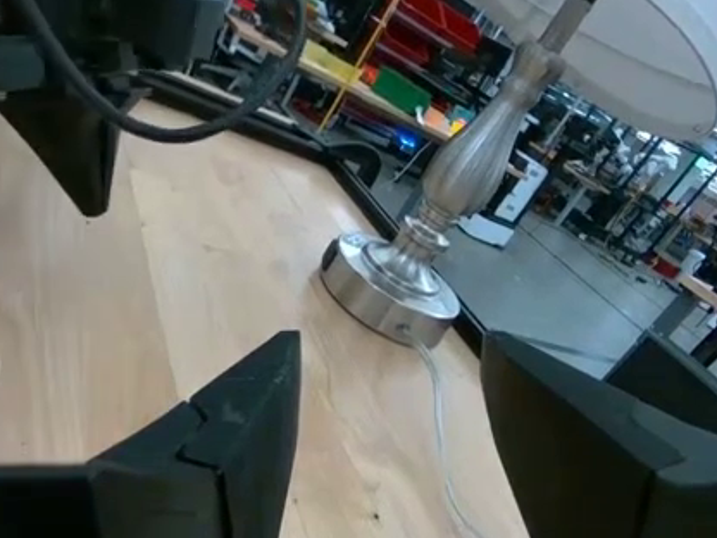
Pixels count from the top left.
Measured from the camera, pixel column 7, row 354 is 246 mm away.
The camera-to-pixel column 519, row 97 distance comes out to 424 mm.
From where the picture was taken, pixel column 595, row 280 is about 4823 mm away.
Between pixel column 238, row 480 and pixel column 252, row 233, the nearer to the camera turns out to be pixel column 238, row 480.
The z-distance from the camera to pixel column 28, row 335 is 260 mm.
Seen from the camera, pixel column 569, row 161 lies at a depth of 4615 mm.
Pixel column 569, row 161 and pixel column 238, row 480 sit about 4959 mm from each other.
